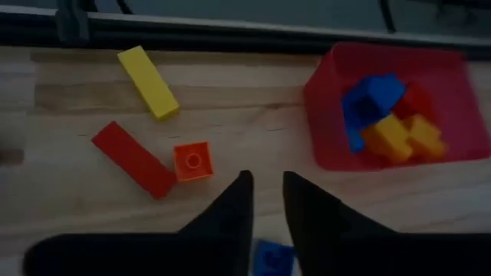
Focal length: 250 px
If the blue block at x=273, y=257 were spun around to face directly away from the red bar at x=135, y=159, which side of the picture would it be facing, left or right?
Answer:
Right.
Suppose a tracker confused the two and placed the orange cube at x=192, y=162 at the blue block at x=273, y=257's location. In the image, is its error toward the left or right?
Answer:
Right.
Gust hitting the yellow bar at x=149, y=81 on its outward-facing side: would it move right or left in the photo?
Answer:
Right.
